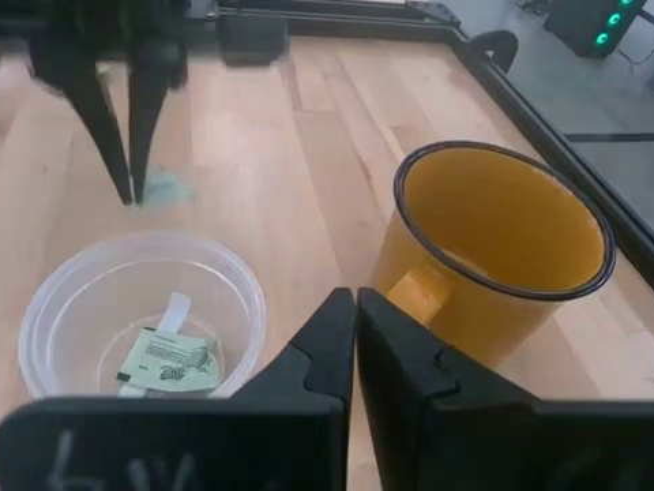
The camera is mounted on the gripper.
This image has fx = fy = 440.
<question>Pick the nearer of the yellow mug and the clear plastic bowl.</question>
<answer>the clear plastic bowl</answer>
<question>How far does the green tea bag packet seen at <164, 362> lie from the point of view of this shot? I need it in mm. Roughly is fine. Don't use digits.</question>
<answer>two hundred thirty-five millimetres</answer>
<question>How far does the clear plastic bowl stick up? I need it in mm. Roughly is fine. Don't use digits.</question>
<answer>fifty-four millimetres</answer>
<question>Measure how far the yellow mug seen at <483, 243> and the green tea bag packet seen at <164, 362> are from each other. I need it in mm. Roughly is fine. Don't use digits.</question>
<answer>two hundred ten millimetres</answer>
